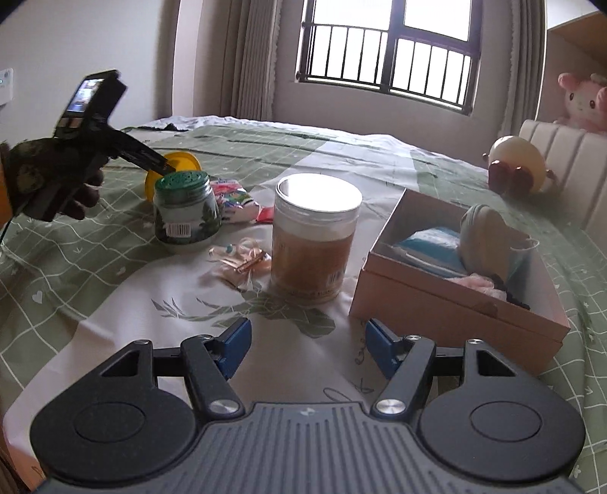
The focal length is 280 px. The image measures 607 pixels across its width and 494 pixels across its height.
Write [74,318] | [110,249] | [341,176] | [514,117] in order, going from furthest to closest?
[514,117]
[341,176]
[110,249]
[74,318]

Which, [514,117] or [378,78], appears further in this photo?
[378,78]

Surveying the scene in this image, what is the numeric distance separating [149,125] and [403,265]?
142.0 centimetres

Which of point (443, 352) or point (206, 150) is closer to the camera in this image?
point (443, 352)

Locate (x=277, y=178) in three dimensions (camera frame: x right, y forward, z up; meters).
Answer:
(-0.059, 0.535, 0.154)

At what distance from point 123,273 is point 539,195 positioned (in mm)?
1108

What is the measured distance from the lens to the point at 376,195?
514mm

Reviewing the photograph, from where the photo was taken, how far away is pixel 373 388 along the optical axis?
18.3 centimetres

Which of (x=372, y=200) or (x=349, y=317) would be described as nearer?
(x=349, y=317)

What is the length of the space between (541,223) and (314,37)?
6.936 feet

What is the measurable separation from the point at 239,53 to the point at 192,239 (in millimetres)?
2234

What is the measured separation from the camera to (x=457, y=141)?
1.761 meters

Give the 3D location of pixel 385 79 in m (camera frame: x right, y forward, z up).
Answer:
(0.583, 1.767, 1.345)

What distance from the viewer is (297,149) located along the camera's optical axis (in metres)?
0.784

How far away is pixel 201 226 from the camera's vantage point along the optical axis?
0.974 ft

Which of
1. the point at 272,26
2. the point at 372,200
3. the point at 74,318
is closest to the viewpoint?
the point at 74,318

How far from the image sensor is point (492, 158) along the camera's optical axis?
0.764 meters

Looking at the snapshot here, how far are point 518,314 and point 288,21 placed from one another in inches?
95.62

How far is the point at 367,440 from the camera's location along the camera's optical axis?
0.045 m

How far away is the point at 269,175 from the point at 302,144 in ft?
1.137

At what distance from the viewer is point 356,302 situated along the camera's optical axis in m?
0.236

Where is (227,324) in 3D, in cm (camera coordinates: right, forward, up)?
(-6.6, 22.3, -5.5)

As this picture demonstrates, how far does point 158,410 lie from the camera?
0.051 m
